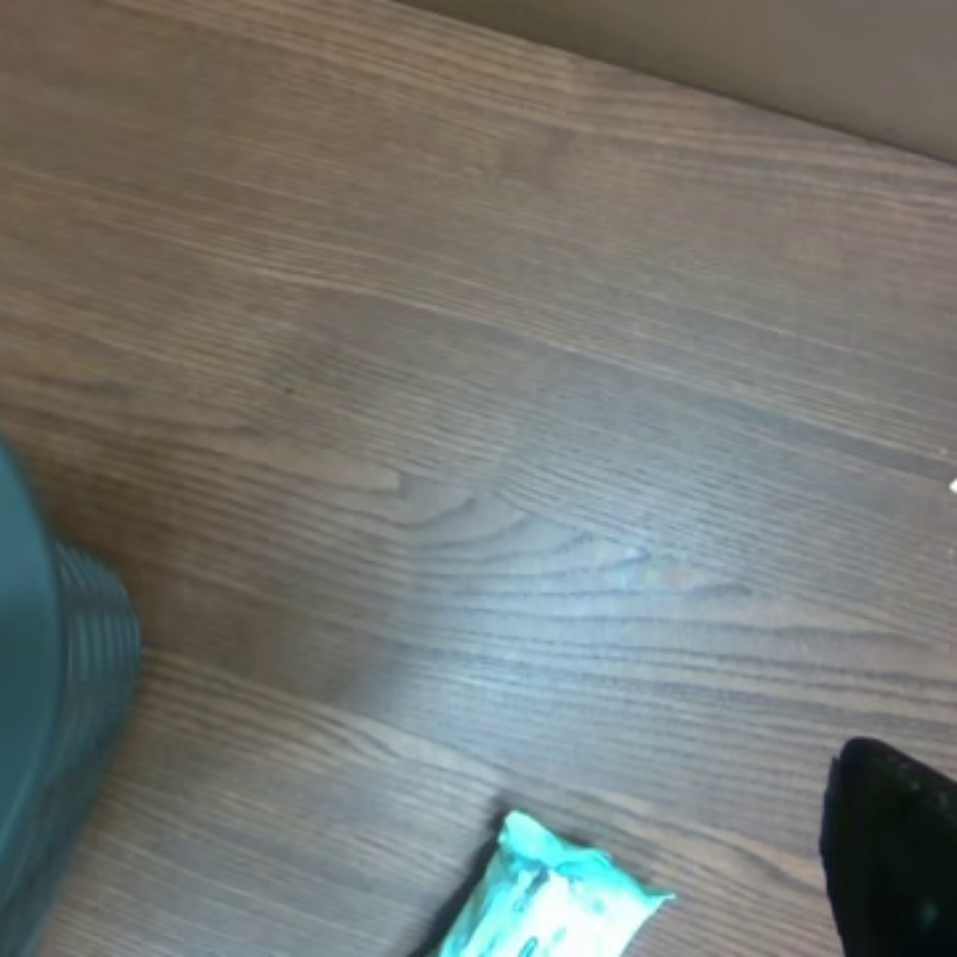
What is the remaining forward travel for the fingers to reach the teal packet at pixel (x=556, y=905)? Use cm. Around 19.2 centimeters forward.
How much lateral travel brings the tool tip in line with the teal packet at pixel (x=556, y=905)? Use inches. 3.6 inches to the right, approximately.
